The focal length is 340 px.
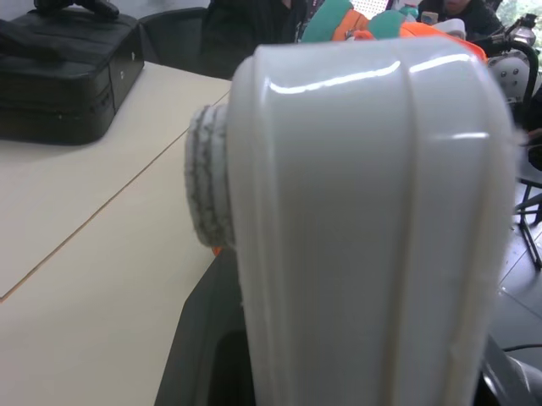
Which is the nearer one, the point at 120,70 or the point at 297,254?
the point at 297,254

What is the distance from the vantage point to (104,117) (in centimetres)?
39.7

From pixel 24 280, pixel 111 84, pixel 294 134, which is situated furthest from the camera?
pixel 111 84

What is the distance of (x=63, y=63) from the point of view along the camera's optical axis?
0.35m

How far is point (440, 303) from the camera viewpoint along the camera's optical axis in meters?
0.06

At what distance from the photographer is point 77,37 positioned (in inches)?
16.21

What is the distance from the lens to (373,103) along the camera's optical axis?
0.165 ft

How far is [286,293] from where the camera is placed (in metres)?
0.05

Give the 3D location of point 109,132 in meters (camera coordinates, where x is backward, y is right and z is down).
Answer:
(-0.424, -0.206, -0.092)

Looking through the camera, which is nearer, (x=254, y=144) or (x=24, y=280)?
(x=254, y=144)

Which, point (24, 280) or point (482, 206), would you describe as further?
point (24, 280)

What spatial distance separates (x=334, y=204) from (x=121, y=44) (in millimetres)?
481

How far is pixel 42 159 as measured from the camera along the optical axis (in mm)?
362

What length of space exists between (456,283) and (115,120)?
0.48 metres

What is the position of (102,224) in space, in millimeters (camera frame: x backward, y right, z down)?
(-309, -156, 19)

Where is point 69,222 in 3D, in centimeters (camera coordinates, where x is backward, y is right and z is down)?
(-30.0, -18.3, 1.7)

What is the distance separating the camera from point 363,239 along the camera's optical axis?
0.05 m

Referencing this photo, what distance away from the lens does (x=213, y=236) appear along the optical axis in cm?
5.7

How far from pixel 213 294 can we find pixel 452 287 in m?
0.04

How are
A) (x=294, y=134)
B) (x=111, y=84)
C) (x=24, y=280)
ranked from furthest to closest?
1. (x=111, y=84)
2. (x=24, y=280)
3. (x=294, y=134)

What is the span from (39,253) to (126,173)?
0.13 metres

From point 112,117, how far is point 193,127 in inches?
16.88

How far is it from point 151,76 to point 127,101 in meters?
0.13
